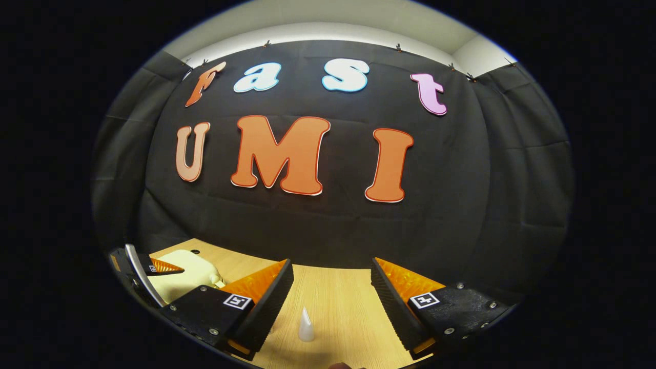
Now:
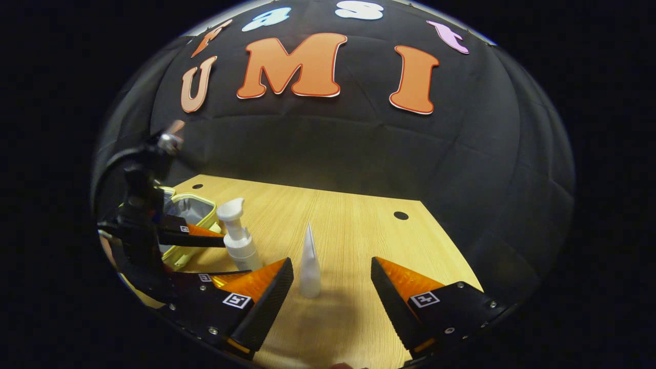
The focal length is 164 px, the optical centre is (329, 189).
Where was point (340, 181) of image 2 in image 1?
[323, 260]
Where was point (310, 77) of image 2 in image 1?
[296, 174]
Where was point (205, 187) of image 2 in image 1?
[203, 254]
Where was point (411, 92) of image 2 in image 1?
[385, 183]
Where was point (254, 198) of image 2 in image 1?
[250, 270]
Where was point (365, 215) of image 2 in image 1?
[346, 288]
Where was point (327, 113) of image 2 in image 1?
[311, 207]
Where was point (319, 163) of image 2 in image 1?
[305, 247]
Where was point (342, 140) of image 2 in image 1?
[324, 229]
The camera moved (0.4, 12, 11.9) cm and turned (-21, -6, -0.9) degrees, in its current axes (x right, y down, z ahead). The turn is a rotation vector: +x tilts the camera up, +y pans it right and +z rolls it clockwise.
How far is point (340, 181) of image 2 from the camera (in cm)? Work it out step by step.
Same point in image 1: (323, 260)
Lens distortion: too large to triangulate
Depth by eye ≈ 57.7 cm
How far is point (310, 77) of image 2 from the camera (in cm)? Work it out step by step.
Same point in image 1: (296, 174)
Lens distortion: too large to triangulate
Depth by eye ≈ 37.6 cm
